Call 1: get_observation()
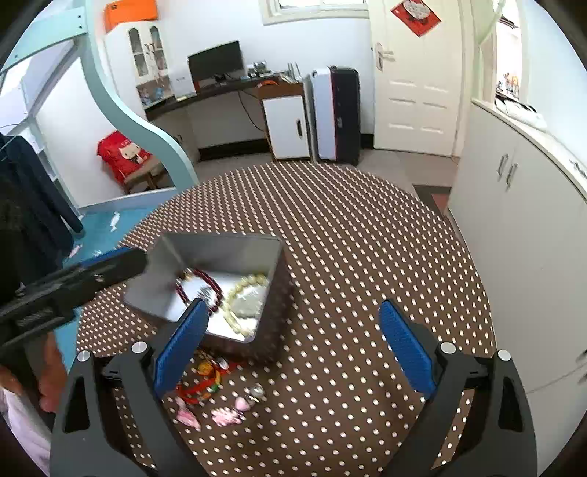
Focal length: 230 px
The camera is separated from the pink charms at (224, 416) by 14 centimetres.
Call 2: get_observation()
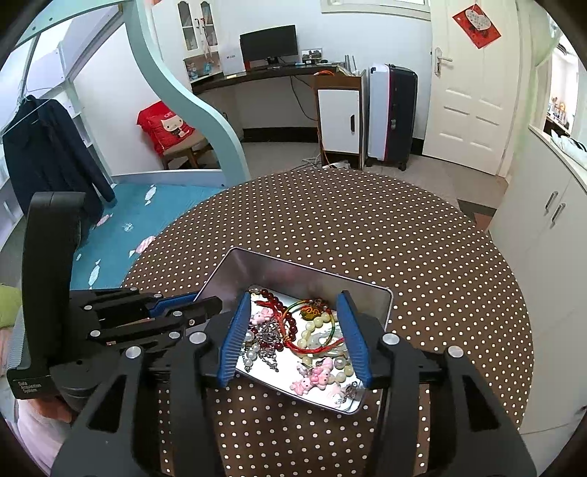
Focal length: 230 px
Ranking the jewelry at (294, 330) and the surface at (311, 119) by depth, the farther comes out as the surface at (311, 119).
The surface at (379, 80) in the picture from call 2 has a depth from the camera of 113 centimetres.
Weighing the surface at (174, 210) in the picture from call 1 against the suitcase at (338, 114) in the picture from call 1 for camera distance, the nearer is the surface at (174, 210) in the picture from call 1.
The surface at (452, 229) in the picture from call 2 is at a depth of 26 centimetres.
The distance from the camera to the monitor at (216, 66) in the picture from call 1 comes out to 150 centimetres.
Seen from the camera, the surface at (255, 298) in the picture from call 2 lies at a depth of 24 centimetres.
